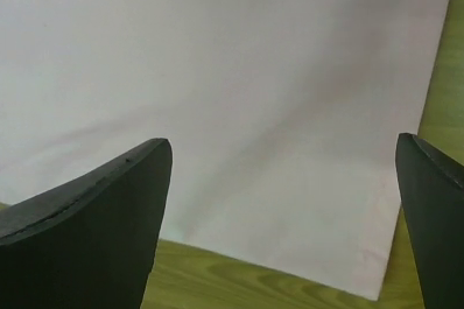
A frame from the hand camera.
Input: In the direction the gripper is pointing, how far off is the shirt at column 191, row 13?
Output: approximately 3.9 in
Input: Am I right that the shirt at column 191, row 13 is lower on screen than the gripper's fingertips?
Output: no
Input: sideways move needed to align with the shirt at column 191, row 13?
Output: left 1.9 in
